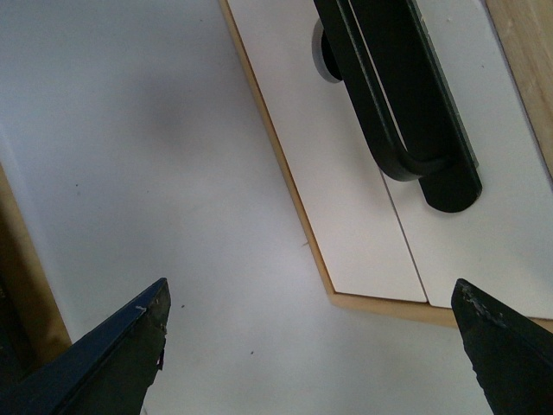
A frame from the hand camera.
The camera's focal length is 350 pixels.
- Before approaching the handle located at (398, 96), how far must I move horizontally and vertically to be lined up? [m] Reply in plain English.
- Relative to where the gripper currently aims, the handle located at (398, 96) lies 0.045 meters to the right and 0.038 meters up.
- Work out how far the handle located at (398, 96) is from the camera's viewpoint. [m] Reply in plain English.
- The handle located at (398, 96) sits 0.149 meters from the camera.
